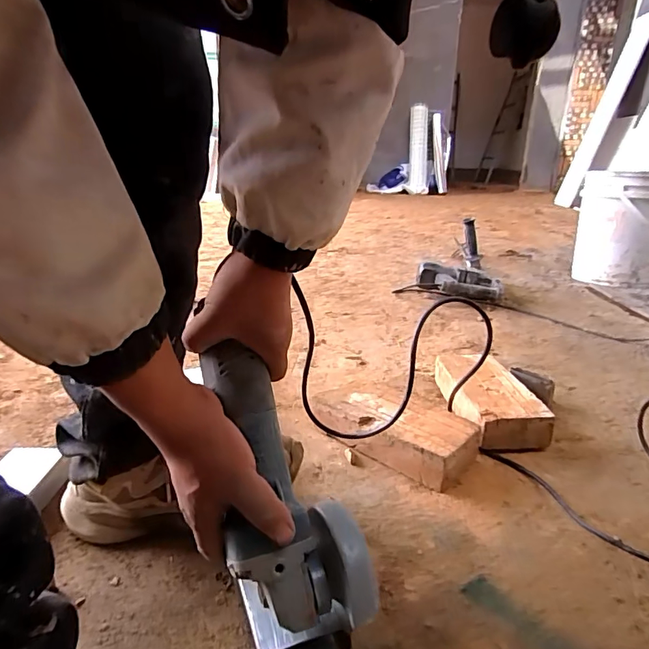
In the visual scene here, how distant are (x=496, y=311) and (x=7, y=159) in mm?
1274

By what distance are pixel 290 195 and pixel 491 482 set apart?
0.518 meters

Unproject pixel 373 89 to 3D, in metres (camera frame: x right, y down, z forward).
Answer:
(0.034, -0.160, 0.314)

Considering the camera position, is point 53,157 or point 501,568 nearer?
point 53,157

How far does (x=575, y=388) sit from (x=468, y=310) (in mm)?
467

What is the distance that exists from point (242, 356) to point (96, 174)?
0.177 meters

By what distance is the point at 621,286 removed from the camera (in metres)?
1.646

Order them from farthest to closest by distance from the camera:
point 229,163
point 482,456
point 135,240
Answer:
point 482,456, point 229,163, point 135,240

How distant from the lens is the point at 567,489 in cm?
63.5

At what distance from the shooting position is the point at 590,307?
147.2 cm

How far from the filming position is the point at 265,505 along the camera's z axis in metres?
0.339

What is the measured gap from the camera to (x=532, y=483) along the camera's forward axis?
2.121 feet

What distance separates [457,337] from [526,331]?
19.4 cm

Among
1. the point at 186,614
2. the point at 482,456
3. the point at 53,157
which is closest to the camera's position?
the point at 53,157

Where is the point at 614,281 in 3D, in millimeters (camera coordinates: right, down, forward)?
(1009, -151, 1602)

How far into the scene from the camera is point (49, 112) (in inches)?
9.43

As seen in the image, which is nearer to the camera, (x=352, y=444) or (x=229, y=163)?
(x=229, y=163)

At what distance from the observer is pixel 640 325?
4.254ft

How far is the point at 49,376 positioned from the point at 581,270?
1.614 meters

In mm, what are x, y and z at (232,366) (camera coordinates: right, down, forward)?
(-76, 35, 384)

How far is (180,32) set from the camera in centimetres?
36.5

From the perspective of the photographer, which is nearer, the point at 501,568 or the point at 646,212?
the point at 501,568

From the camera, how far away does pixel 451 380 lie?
82.9cm
